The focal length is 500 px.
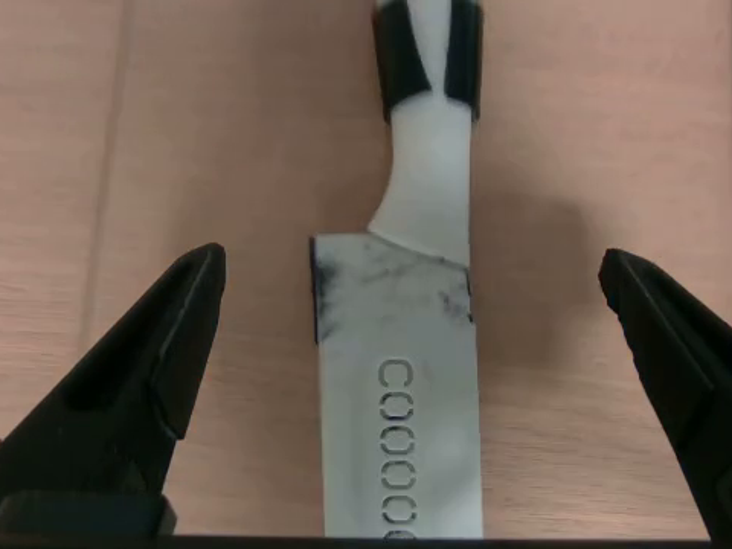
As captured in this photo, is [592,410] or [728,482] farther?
[592,410]

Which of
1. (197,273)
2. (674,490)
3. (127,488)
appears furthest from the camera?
(674,490)

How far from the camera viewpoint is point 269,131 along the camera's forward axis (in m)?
0.172

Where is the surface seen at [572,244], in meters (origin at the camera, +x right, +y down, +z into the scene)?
(0.071, -0.010, 0.169)

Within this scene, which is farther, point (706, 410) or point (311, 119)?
point (311, 119)

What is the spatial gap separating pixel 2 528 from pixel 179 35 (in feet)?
0.523

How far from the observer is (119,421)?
0.252ft

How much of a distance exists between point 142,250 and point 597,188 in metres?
0.157

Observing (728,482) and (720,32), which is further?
(720,32)

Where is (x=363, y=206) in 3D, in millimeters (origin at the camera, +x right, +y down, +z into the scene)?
(-1, -23, 170)

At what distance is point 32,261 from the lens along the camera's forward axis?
0.171m

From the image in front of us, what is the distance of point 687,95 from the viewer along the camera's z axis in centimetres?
17.1

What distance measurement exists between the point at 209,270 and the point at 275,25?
103 millimetres

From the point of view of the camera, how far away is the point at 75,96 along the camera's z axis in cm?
17.3

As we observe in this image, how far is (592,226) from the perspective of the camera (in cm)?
16.9

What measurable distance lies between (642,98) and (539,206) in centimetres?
5.4

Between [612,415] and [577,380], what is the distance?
0.054 ft

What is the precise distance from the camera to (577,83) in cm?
17.2

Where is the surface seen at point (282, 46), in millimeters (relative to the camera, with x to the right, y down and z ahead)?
(-29, -79, 173)

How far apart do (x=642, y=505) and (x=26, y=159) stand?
239 mm

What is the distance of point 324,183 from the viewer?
171mm

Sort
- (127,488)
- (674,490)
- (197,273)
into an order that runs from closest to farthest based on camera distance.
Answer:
(127,488)
(197,273)
(674,490)

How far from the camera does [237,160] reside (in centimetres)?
17.1
